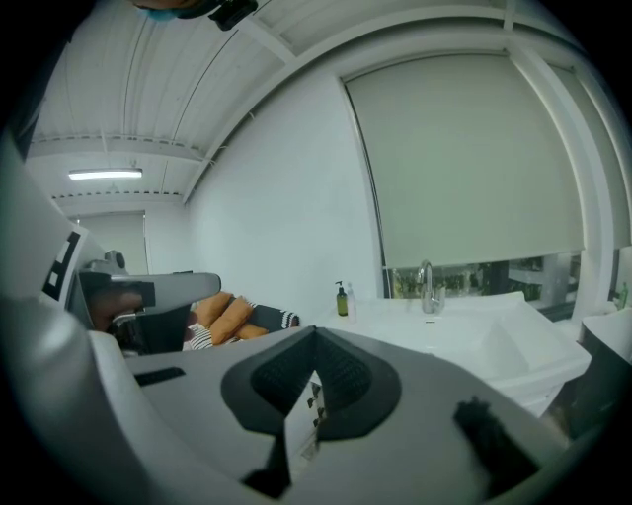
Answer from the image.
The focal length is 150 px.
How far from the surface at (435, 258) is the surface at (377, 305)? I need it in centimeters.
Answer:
43.1 cm.
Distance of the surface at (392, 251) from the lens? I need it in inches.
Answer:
33.6 in.
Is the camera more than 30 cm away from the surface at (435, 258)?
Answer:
Yep.
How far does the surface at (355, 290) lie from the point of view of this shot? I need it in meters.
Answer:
0.830 m.
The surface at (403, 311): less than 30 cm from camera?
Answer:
Nope.
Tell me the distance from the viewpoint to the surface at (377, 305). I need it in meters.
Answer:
0.729 m.
